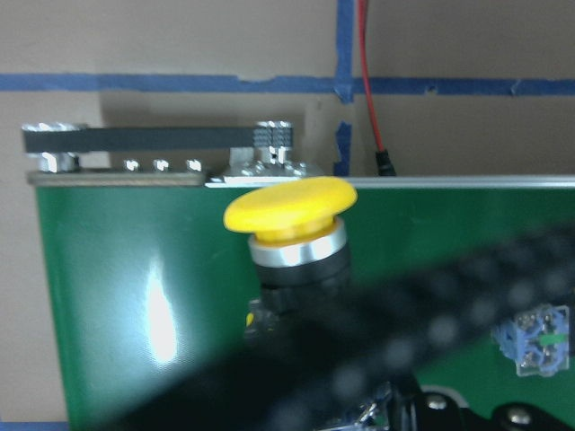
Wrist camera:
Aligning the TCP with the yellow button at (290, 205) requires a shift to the left.
